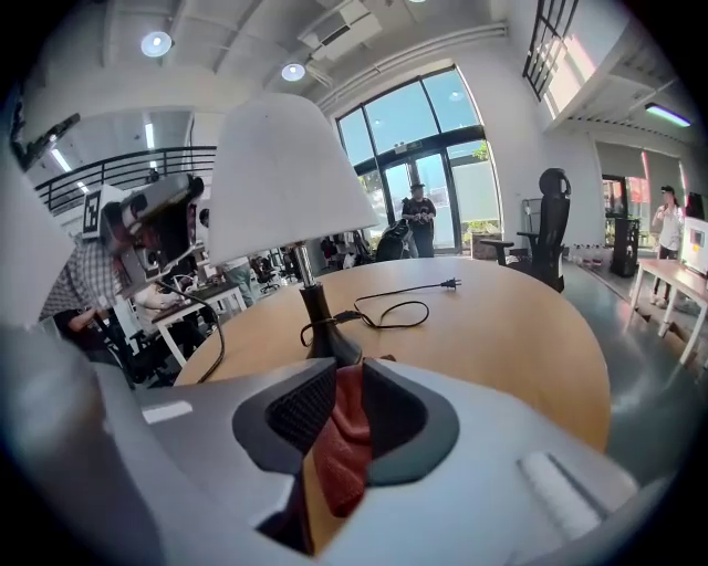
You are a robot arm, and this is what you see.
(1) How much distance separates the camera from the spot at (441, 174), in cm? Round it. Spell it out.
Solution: two hundred eighty-seven centimetres
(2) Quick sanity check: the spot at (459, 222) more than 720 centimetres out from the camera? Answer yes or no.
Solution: no
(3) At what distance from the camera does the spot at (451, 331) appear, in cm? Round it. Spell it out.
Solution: twenty-five centimetres
